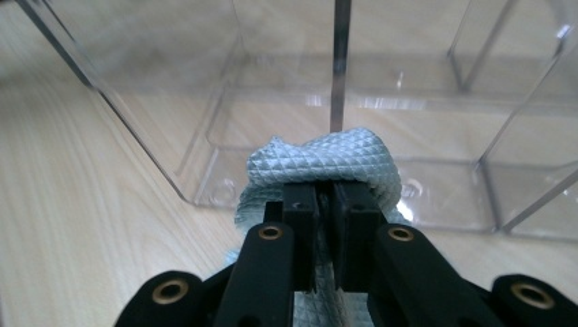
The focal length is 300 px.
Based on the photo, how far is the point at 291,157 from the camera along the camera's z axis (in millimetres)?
94

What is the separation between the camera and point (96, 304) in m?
0.14

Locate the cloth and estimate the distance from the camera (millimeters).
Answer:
(327,160), 93 millimeters

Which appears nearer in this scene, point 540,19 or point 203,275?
point 203,275

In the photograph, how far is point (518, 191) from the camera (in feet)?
0.51

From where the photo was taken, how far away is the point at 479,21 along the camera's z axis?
0.25 meters

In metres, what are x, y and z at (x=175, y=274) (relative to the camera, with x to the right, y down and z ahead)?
(-0.023, 0.023, 0.061)

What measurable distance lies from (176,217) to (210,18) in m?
0.21

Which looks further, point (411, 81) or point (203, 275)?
point (411, 81)

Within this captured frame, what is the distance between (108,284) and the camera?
141 millimetres

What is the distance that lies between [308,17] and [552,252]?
0.25 meters

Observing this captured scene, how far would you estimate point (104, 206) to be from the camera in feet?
0.55

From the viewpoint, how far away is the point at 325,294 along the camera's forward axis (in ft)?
0.28

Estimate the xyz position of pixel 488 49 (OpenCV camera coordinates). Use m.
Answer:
(0.155, -0.089, 0.227)

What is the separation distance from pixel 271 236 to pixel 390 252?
2.7cm

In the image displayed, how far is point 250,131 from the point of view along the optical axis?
19.4cm

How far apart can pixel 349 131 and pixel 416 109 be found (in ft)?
0.38

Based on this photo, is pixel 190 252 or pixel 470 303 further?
pixel 190 252
